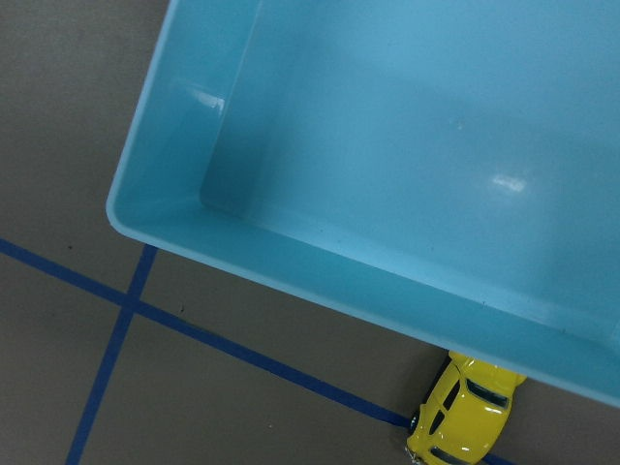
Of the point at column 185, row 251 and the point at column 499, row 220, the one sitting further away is the point at column 499, row 220.
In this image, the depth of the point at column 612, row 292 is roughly 12 inches.
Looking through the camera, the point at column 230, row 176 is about 12 inches away.
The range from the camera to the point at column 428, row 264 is 12 inches.
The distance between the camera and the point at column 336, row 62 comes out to 12 inches.
